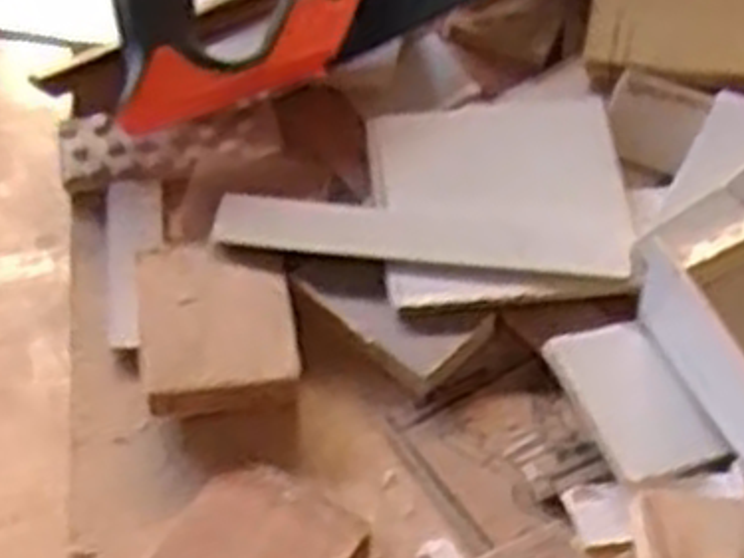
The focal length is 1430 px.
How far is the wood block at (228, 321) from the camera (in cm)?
57.7
